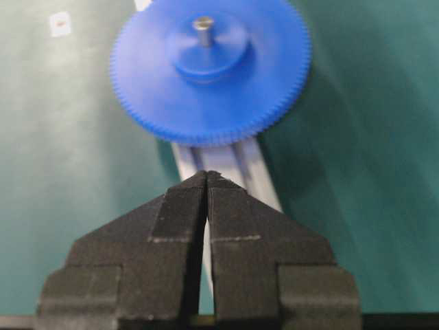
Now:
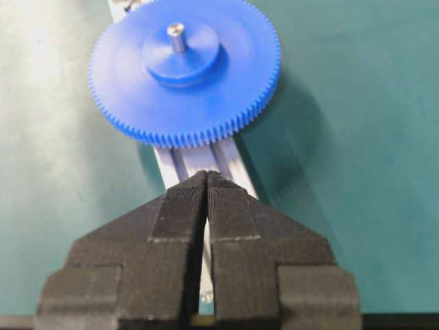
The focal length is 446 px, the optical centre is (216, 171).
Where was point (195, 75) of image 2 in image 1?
[220, 72]
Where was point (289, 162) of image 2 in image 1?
[312, 166]
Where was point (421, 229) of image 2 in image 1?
out of view
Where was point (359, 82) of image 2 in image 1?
[389, 85]
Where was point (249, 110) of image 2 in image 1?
[274, 110]
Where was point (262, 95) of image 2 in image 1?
[288, 95]
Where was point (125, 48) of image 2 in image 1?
[148, 39]
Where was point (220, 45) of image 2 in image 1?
[249, 42]
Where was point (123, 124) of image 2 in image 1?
[143, 120]
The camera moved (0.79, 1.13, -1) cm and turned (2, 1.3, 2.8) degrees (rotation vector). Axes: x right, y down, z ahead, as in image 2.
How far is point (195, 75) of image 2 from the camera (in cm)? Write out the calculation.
In image 1: (220, 72)
Lens distortion: small
With the camera's turn undone = (220, 72) rotated by (-2, -1.3, -2.8) degrees = (205, 88)
Parallax in y = 88 − 75 = 13 px
Pixels from centre = 88 − 171 = -83 px
Depth = (focal length × move down − pixels from centre × move ahead) / parallax = (446 × 1.13 − (-83) × (-1)) / 13 = (503.98 − 83) / 13 = 420.98 / 13 = 32.4 cm
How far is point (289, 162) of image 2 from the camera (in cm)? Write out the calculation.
In image 1: (312, 166)
Lens distortion: small
With the camera's turn undone = (312, 166) rotated by (-2, -1.3, -2.8) degrees = (301, 177)
Parallax in y = 177 − 162 = 15 px
Pixels from centre = 177 − 171 = 6 px
Depth = (focal length × move down − pixels from centre × move ahead) / parallax = (446 × 1.13 − 6 × (-1)) / 15 = (503.98 − (-6)) / 15 = 509.98 / 15 = 34.0 cm
